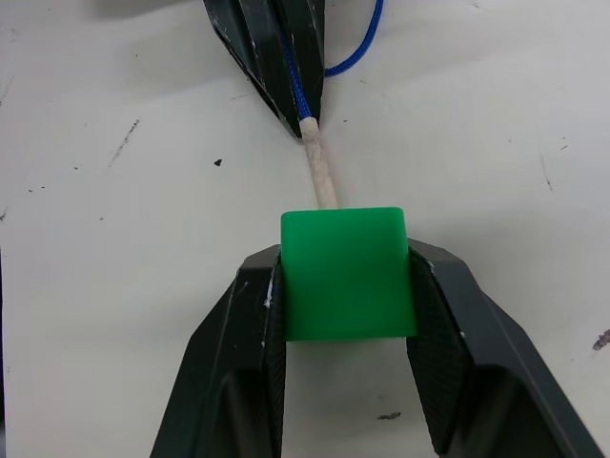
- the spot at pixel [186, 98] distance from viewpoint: 5.0 inches
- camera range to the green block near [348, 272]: 3.2 inches
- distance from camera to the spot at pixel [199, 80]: 5.0 inches
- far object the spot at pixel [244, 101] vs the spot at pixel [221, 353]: The spot at pixel [244, 101]
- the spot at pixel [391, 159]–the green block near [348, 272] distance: 1.9 inches
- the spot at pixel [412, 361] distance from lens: 3.2 inches
